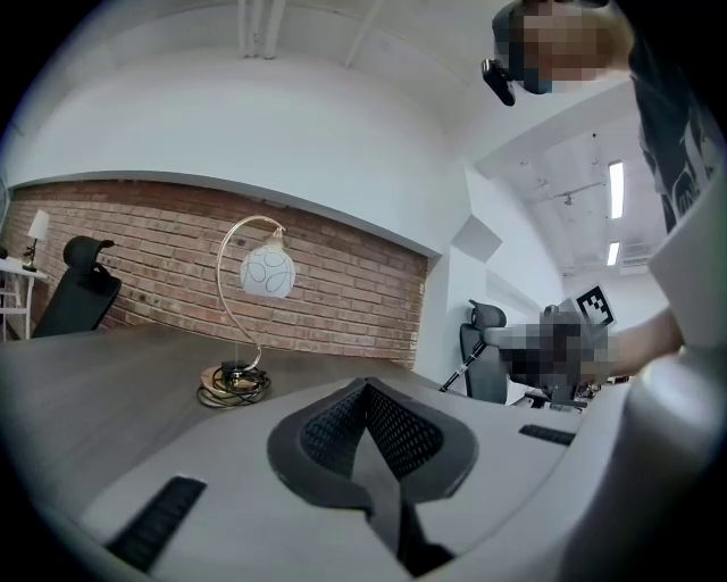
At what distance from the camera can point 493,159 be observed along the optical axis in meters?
0.86

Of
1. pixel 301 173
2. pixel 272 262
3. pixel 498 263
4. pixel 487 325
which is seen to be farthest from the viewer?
pixel 498 263

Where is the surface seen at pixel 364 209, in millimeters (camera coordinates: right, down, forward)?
(0, -407, 810)

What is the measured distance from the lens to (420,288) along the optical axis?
1093 mm

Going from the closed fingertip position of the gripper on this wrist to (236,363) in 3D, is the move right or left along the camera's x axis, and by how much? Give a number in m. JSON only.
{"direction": "left", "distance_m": 0.308}

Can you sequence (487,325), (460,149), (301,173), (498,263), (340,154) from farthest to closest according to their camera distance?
(498,263) > (460,149) > (487,325) > (340,154) > (301,173)

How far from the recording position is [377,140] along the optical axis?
0.90 metres

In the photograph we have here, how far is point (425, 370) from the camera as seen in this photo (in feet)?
3.05

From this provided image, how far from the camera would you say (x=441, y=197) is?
3.514 ft

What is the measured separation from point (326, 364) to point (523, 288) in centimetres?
220.9

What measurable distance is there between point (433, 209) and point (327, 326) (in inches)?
38.32

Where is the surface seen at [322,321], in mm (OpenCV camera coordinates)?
(-205, 148, 816)

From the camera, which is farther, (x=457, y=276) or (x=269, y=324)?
(x=457, y=276)

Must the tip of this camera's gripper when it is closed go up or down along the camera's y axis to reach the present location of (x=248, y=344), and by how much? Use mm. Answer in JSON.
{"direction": "down", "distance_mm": 186}

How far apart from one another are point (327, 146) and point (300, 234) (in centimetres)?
52.1

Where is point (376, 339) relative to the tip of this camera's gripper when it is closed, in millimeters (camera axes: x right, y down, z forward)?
(62, 216, 819)

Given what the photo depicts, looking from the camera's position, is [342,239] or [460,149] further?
[460,149]

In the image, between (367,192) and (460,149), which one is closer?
(367,192)

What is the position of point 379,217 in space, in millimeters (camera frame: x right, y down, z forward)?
(82, -379, 842)

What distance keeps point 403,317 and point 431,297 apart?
0.22m

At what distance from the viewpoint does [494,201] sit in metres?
1.01

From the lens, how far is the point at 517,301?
1696 mm

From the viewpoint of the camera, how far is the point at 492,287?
144.0cm

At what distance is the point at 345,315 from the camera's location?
2.851 ft

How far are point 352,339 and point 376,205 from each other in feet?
2.35

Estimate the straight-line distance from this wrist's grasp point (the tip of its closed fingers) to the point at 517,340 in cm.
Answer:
20.1

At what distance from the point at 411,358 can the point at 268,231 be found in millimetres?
1086
